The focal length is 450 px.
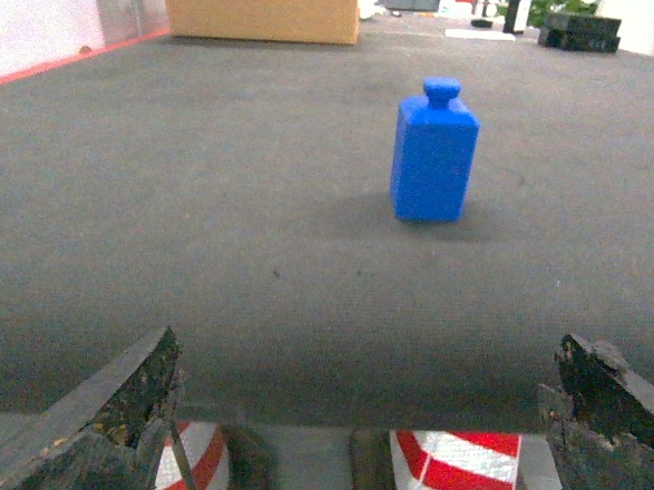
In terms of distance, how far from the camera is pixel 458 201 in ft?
0.997

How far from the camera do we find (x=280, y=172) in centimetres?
38.3

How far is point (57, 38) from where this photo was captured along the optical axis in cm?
81.9

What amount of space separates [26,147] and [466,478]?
2.565ft

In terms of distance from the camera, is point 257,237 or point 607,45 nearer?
point 257,237

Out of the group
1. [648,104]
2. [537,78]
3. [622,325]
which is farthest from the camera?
[537,78]

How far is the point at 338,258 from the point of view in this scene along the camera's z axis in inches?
10.67

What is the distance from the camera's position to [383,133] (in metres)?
0.488

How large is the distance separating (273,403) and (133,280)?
104 millimetres

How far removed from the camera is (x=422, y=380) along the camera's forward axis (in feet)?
0.748

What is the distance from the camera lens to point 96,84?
0.656 meters

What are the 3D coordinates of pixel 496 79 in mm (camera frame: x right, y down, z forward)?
(294, -288, 779)

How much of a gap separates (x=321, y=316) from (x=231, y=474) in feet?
2.663

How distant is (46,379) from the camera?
223 millimetres

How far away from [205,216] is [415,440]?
0.594 m

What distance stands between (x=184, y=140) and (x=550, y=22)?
3.814ft

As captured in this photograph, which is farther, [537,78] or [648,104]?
[537,78]

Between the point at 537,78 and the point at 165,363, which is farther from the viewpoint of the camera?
the point at 537,78

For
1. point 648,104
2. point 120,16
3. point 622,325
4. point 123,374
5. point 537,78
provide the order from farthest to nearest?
point 120,16 → point 537,78 → point 648,104 → point 622,325 → point 123,374

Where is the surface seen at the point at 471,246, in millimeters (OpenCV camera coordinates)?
(92, 1, 285)

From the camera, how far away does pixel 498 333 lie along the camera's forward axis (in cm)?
23.1

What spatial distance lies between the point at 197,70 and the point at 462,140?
0.608 metres

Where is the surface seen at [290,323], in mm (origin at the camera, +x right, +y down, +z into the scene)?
(-19, 41, 232)
